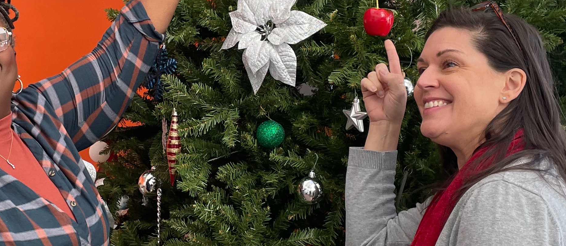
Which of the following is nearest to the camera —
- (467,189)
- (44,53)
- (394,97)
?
(467,189)

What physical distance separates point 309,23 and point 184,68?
0.29m

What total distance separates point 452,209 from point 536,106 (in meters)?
0.23

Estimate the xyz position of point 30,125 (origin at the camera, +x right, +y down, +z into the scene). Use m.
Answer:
(-0.42, 0.00, 1.25)

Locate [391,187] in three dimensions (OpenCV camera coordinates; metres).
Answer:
(0.20, 0.12, 1.44)

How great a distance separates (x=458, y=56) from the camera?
127 cm

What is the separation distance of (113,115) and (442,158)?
631 mm

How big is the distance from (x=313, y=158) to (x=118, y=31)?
0.45 metres

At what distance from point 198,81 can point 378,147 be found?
0.39 metres

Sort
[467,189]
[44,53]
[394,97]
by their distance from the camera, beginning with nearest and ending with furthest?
1. [467,189]
2. [394,97]
3. [44,53]

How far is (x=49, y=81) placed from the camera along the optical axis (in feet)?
4.44

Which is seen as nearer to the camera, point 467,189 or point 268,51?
point 467,189

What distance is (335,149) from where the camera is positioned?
1.53 metres

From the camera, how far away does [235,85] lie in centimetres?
149

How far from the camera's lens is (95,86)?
1.41m

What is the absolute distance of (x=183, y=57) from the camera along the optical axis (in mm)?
1584

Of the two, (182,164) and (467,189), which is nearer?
(467,189)

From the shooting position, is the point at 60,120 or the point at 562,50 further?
the point at 562,50

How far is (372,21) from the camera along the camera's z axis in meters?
1.40

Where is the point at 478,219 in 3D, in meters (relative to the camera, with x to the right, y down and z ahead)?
(0.27, 0.13, 1.09)

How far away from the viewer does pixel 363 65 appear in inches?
57.4

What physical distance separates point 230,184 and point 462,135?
45 centimetres

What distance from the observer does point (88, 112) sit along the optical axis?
4.62 ft
